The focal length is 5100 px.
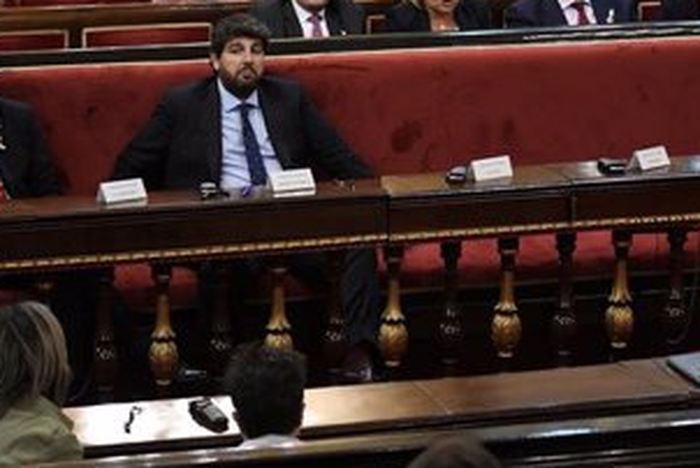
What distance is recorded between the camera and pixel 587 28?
44.1ft

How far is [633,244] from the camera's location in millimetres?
12940

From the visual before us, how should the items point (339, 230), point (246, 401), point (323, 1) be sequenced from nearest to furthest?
point (246, 401) < point (339, 230) < point (323, 1)

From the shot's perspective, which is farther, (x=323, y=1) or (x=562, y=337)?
(x=323, y=1)

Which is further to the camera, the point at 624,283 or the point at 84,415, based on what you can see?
the point at 624,283

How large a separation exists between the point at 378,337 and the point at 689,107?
2028 millimetres

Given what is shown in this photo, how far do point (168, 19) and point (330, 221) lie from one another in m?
3.43

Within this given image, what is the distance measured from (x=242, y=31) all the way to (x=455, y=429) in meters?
3.52

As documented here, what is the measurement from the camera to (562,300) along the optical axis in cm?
1202

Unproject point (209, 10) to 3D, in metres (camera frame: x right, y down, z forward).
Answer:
(-0.41, -0.65, 14.92)

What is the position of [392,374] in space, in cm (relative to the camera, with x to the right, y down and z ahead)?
(10, 33, 1198)

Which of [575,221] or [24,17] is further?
[24,17]

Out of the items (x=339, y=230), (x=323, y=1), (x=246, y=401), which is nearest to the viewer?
(x=246, y=401)

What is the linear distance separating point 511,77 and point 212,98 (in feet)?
3.45

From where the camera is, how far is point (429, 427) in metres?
9.08

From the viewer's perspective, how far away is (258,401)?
28.4 feet

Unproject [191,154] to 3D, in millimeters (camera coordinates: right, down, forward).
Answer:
(-388, -195, 12474)

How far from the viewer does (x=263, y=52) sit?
41.5 ft

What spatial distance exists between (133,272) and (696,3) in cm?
308

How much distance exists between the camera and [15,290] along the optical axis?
472 inches

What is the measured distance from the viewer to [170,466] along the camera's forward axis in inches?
334

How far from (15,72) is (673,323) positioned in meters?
1.80

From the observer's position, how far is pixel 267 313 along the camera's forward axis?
1219 cm
